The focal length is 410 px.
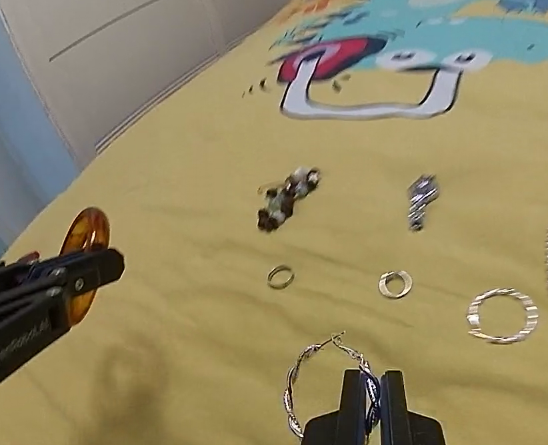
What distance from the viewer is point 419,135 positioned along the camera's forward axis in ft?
1.211

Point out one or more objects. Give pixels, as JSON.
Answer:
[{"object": "twisted hoop earring", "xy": [327, 390]}]

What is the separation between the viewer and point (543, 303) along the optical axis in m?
0.199

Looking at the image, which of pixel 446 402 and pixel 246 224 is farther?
pixel 246 224

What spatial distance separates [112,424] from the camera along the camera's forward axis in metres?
0.267

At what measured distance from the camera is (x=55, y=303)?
0.149m

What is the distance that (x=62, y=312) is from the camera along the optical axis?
15.0cm

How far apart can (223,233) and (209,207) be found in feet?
0.183

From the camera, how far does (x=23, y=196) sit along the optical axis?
141.4 centimetres

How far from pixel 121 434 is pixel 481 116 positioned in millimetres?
417

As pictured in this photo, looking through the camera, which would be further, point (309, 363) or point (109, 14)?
point (109, 14)

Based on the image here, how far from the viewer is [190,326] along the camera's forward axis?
1.002 feet

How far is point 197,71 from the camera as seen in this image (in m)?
1.418

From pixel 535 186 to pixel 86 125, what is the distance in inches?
44.76

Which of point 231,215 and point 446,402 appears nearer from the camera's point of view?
point 446,402

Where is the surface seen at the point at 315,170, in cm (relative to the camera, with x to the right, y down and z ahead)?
(3.7, -4.8, 37.7)

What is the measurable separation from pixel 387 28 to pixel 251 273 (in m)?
0.589

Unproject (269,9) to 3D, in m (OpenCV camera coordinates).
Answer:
(-0.072, -0.970, 1.708)
